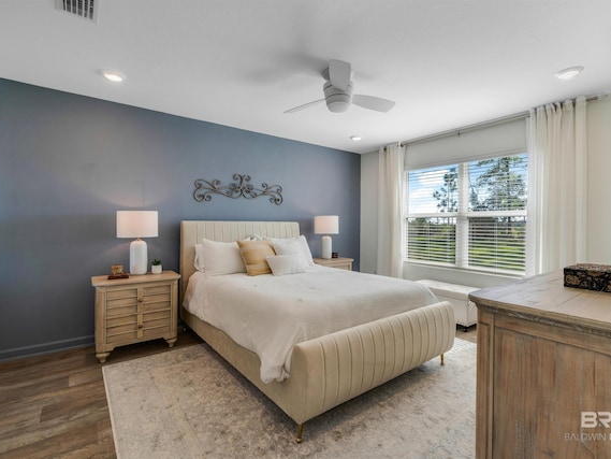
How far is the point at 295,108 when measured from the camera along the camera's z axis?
10.2ft

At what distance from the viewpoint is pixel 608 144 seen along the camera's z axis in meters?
3.00

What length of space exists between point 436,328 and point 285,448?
1.55 metres

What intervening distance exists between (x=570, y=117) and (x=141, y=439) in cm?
464

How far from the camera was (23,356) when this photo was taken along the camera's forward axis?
9.57ft

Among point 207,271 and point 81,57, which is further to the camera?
point 207,271

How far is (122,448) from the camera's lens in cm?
176

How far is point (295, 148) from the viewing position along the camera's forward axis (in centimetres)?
482

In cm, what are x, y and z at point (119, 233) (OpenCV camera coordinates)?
(-182, 4, 302)

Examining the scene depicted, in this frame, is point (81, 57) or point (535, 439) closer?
point (535, 439)

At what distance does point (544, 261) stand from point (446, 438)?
8.10ft

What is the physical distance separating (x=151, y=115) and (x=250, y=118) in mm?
1127

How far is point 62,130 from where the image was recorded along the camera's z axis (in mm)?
3099

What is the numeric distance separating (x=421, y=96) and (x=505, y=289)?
8.32 ft

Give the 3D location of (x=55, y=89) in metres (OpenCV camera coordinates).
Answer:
(-2.46, -1.38, 3.06)

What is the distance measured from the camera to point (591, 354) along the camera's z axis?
0.86 meters

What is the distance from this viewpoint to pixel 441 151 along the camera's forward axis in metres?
4.45

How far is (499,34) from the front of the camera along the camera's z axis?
6.85 feet

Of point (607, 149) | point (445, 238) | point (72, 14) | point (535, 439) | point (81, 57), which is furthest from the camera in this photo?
point (445, 238)

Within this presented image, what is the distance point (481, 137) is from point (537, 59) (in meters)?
1.68

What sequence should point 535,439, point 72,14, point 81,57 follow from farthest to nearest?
point 81,57 → point 72,14 → point 535,439

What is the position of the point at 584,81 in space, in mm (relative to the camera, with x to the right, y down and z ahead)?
(2525, -1340, 2741)

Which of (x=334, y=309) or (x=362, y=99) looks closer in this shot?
(x=334, y=309)
